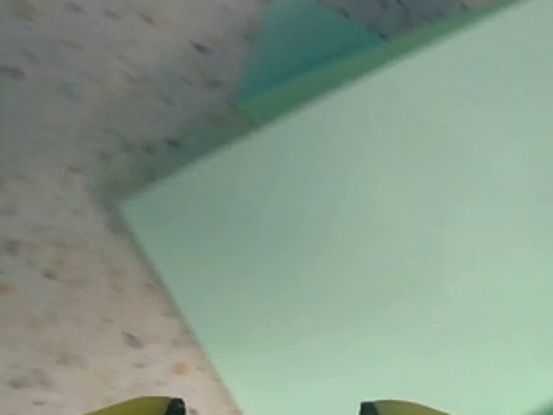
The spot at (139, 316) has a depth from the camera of 6 in.
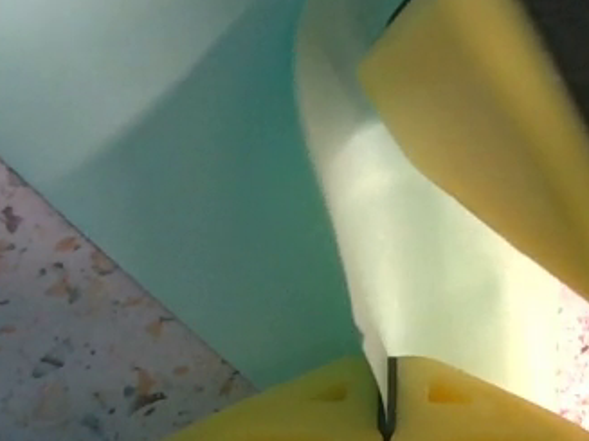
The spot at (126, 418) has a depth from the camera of 4 in.
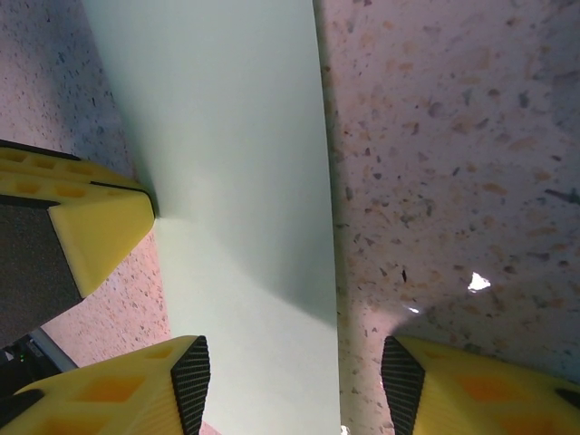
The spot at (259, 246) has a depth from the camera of 4 in.
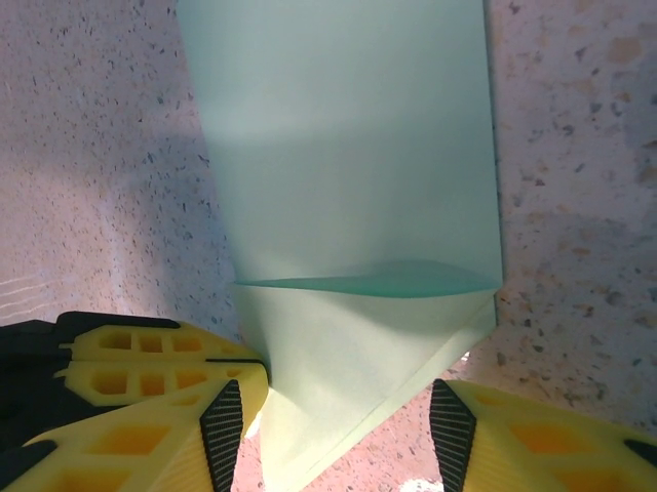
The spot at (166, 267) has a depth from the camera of 7 in.
